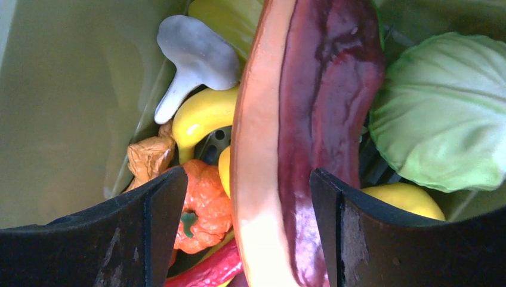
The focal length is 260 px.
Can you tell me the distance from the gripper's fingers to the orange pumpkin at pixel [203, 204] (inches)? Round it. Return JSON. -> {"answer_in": 3}
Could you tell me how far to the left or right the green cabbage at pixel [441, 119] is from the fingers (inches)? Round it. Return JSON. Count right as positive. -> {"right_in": 4}
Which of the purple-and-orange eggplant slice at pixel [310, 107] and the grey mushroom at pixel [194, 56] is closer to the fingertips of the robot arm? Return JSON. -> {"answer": "purple-and-orange eggplant slice"}
